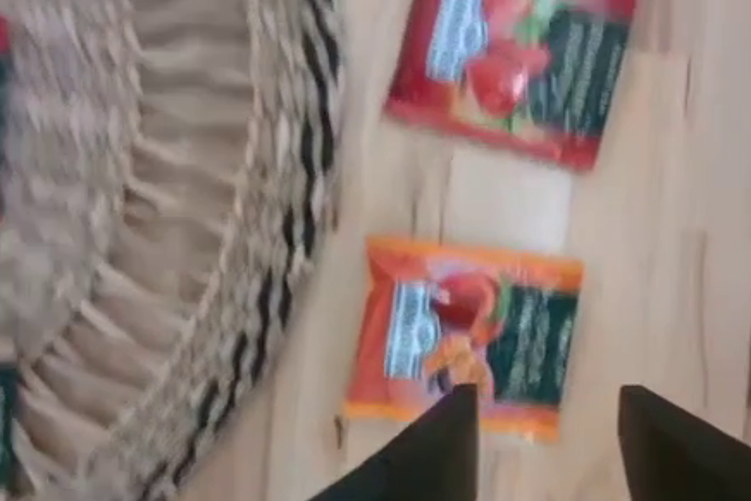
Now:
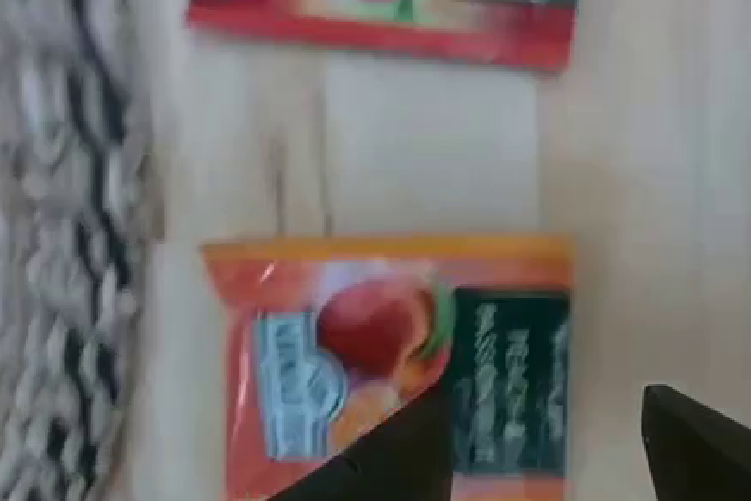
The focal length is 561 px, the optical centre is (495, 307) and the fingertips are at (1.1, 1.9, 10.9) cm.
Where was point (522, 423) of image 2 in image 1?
[539, 372]
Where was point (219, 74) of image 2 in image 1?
[393, 142]
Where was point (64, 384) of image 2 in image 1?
[253, 314]
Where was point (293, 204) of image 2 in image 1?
[422, 222]
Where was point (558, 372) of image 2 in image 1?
[565, 343]
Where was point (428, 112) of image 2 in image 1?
[510, 183]
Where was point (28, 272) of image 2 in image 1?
[250, 238]
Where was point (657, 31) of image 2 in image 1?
[640, 160]
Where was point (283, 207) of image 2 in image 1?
[415, 223]
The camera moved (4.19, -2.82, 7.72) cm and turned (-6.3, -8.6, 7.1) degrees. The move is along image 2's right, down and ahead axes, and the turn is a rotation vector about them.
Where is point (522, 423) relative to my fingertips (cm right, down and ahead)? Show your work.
Match in image 1: (539, 372)
Lens distortion: small
With the camera's turn undone = (539, 372) rotated by (6.3, 8.6, -7.1) degrees = (629, 300)
Disparity in y = 300 - 423 = -123 px
Pixels from centre = 300 - 307 = -7 px
Depth = (focal length * move down - pixels from centre * move ahead) / disparity = (561 * (-2.82) - (-7) * 7.72) / (-123) = (-1582.02 - (-54.04)) / (-123) = -1527.98 / (-123) = 12.4 cm
Right of the camera = (x - centre x) * depth / focal length = (522 - 495) * 12.4 / 561 = 0.6 cm
Down from the camera = (y - centre y) * depth / focal length = (423 - 307) * 12.4 / 561 = 2.6 cm
Offset = (right, down, depth) - fingertips = (0.6, 2.6, 12.4) - (1.1, 1.9, 10.9) = (-0.5, 0.7, 1.5) cm
Between the fingers? maybe
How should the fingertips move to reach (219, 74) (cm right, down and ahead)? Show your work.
Match in image 1: (393, 142)
Lens distortion: small
With the camera's turn undone = (393, 142) rotated by (6.3, 8.6, -7.1) degrees = (452, 86)
Disparity in x = 452 - 219 = 233 px
Pixels from centre = 452 - 495 = -43 px
Depth = (focal length * move right - pixels from centre * move ahead) / disparity = (561 * 4.19 - (-43) * 7.72) / 233 = (2350.59 - (-331.96)) / 233 = 2682.55 / 233 = 11.5 cm
Right of the camera = (x - centre x) * depth / focal length = (219 - 495) * 11.5 / 561 = -5.7 cm
Down from the camera = (y - centre y) * depth / focal length = (74 - 307) * 11.5 / 561 = -4.8 cm
Offset = (right, down, depth) - fingertips = (-5.7, -4.8, 11.5) - (1.1, 1.9, 10.9) = (-6.8, -6.7, 0.6) cm
Between the fingers? no
